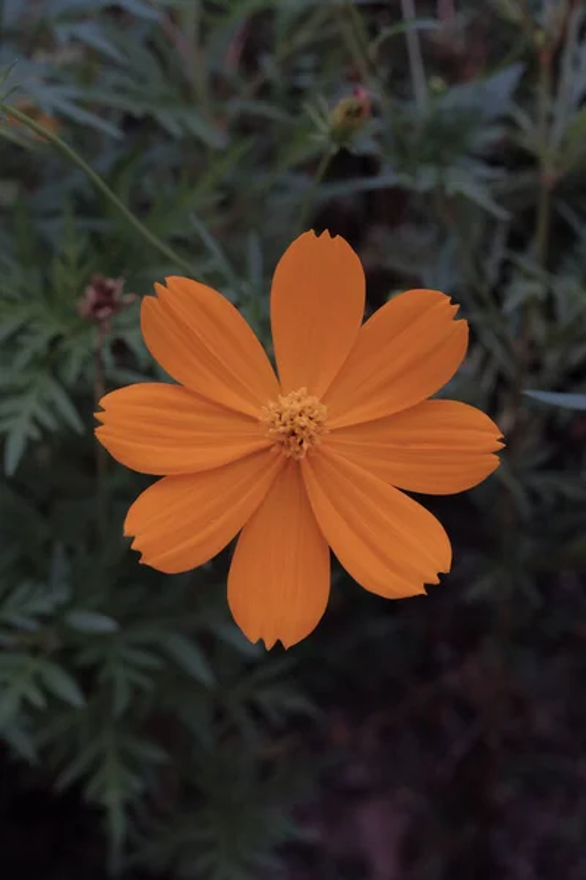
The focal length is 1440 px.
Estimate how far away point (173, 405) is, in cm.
22.3
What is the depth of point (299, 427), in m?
0.227
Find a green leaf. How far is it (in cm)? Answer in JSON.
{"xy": [90, 622], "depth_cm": 25.2}
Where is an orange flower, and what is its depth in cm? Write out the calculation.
Position in the image: (299, 437)
Opposite edges: (135, 537), (466, 338)
Apparent size = sqrt((466 - 135)**2 + (537 - 338)**2) = 386 px
Physical size ~ 6.0 cm
Distance from the camera = focal length * physical size / apparent size = 1440 * 6.0 / 386 = 22.4 cm
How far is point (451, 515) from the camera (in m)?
0.339
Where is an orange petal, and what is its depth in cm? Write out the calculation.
Position in the image: (280, 566)
Opposite edges: (270, 647), (290, 461)
Apparent size = sqrt((290 - 270)**2 + (647 - 461)**2) = 187 px
Physical size ~ 2.9 cm
Distance from the camera = focal length * physical size / apparent size = 1440 * 2.9 / 187 = 22.3 cm
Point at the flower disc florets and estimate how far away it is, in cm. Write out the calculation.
Position in the image: (295, 423)
Opposite edges: (286, 455), (303, 389)
Apparent size = sqrt((303 - 286)**2 + (455 - 389)**2) = 68 px
Physical size ~ 1.1 cm
Distance from the camera = focal length * physical size / apparent size = 1440 * 1.1 / 68 = 23.3 cm
